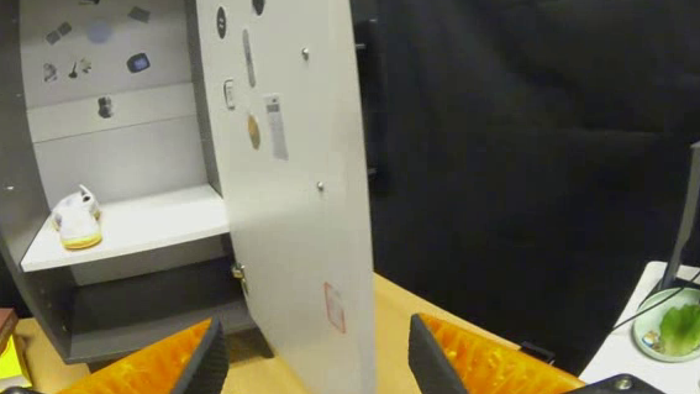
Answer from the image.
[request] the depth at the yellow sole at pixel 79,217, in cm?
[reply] That's 47.1 cm.
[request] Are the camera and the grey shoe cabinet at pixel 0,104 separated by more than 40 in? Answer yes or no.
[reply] no
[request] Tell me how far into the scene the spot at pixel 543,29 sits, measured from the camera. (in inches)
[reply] It's roughly 30.6 in from the lens.
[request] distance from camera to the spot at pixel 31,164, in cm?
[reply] Roughly 55.1 cm from the viewpoint.
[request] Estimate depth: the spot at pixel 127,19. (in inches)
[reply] About 24.0 in.
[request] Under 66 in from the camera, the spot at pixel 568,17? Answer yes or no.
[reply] yes
